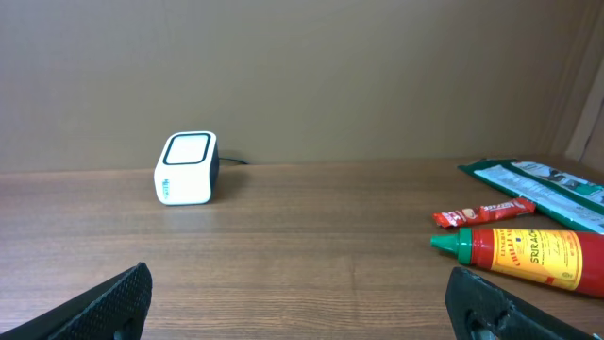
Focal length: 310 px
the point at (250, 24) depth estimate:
21.0 in
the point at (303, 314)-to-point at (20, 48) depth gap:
9.5 in
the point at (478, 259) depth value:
13.3 in
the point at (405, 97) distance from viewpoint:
23.2 in
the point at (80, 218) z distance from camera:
18.9 in
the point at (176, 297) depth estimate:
13.0 in
